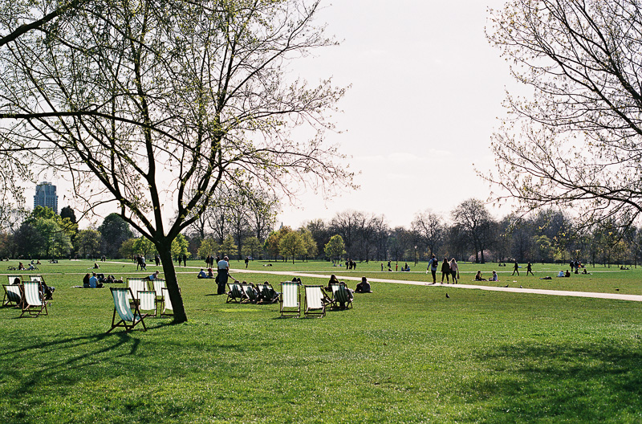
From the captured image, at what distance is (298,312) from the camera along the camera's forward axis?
16062 mm

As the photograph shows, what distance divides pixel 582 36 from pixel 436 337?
7370 millimetres

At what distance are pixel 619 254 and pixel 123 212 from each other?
12.1m

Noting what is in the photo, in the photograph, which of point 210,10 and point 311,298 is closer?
point 210,10

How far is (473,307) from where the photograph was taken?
18906mm

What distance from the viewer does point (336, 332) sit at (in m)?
11.9

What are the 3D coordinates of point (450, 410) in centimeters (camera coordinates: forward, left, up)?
(599, -152, -232)

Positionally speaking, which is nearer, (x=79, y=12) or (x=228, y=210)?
(x=79, y=12)

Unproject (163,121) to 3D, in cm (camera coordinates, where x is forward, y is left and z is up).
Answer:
(864, 266, 152)

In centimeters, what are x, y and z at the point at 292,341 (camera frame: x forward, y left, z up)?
(1072, 60, -271)

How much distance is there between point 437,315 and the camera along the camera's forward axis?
15.8m

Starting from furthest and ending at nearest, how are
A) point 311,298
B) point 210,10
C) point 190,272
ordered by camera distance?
point 190,272 → point 311,298 → point 210,10

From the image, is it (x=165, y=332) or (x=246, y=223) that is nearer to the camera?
(x=165, y=332)

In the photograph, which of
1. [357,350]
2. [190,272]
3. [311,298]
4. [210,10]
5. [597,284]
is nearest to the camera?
[210,10]

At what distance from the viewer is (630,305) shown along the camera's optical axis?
64.5 ft

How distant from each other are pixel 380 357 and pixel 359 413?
314 cm

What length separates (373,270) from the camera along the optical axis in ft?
193

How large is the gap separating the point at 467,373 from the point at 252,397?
3294 mm

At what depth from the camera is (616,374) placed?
7.48 m

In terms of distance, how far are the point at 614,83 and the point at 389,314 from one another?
8848 mm

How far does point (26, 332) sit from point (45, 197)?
3.93m

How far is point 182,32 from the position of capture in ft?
28.3

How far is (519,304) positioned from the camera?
65.5 feet
